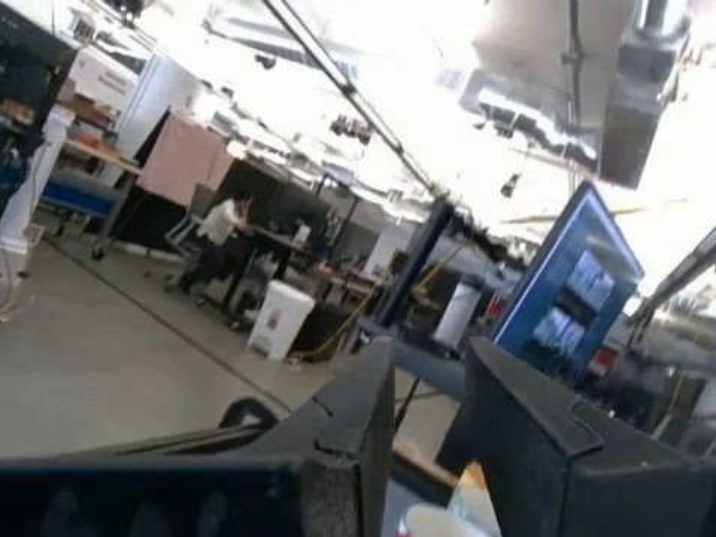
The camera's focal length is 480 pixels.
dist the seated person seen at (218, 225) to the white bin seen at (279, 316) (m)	0.95
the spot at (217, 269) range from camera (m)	4.09
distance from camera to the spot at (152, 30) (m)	4.23
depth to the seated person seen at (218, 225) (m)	3.95
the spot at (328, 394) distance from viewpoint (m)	0.08
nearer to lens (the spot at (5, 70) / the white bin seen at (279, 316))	spot at (5, 70)
